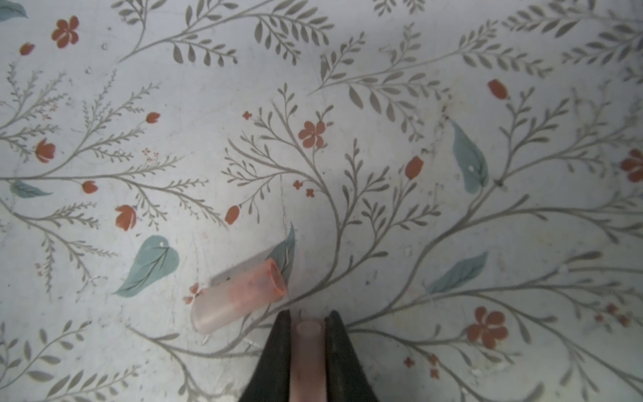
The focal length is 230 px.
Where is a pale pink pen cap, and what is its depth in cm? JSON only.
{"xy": [224, 302], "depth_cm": 9.4}
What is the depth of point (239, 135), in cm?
10.7
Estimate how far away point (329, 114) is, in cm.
10.5
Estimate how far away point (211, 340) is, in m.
0.099
